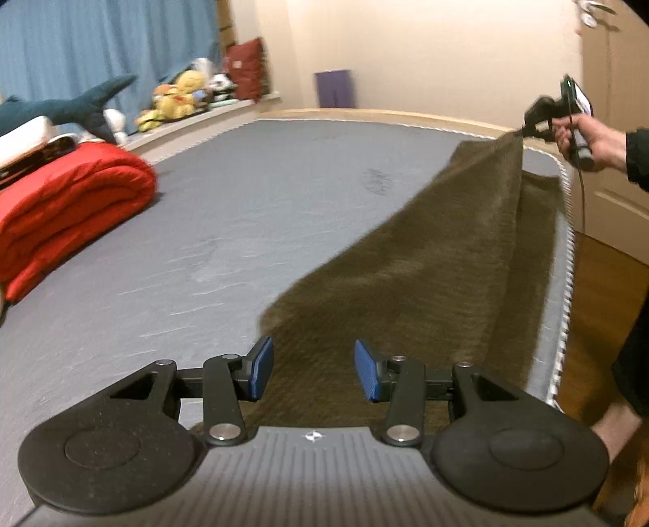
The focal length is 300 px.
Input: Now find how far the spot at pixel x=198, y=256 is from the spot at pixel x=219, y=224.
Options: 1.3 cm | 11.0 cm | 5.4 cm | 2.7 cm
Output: 11.0 cm
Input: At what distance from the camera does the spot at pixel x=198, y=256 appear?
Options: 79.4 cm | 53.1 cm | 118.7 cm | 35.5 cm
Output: 53.1 cm
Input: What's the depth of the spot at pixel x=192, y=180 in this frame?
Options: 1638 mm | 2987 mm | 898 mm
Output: 898 mm
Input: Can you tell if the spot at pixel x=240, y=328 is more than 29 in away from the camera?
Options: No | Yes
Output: No
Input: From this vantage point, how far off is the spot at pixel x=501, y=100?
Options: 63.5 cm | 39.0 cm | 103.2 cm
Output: 103.2 cm
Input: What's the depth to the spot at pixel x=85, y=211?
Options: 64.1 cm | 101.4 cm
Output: 64.1 cm
